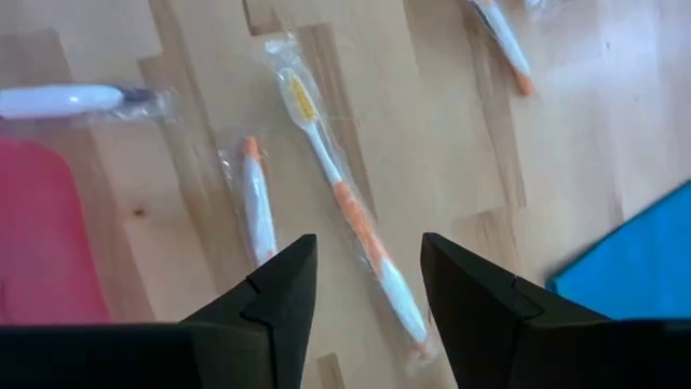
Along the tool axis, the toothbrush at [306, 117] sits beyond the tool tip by 3.8 inches.
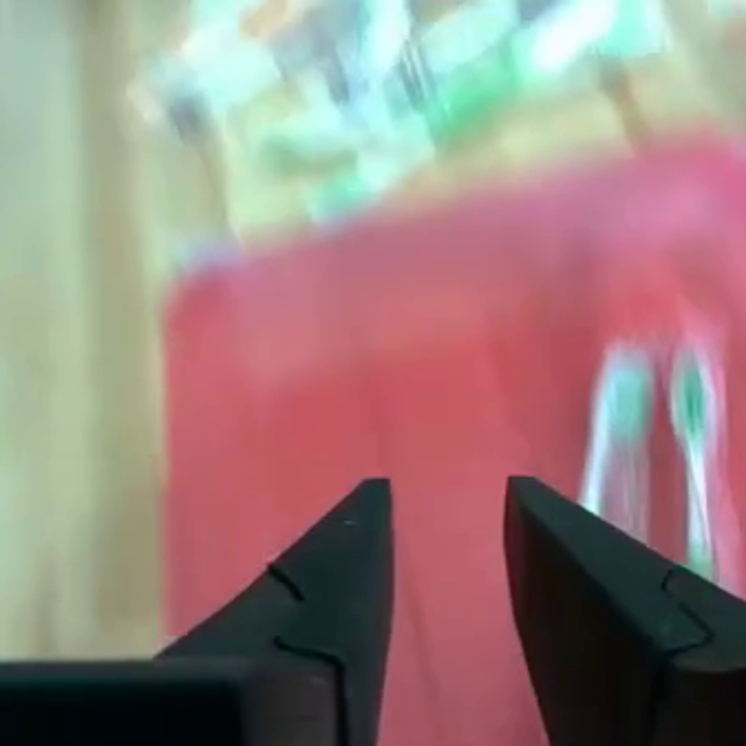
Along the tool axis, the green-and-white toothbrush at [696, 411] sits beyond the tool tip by 4.9 inches.
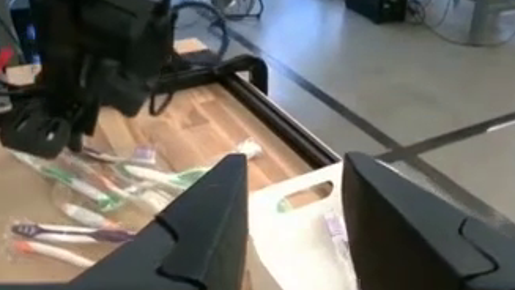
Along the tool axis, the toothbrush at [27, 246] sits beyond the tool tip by 10.6 inches.
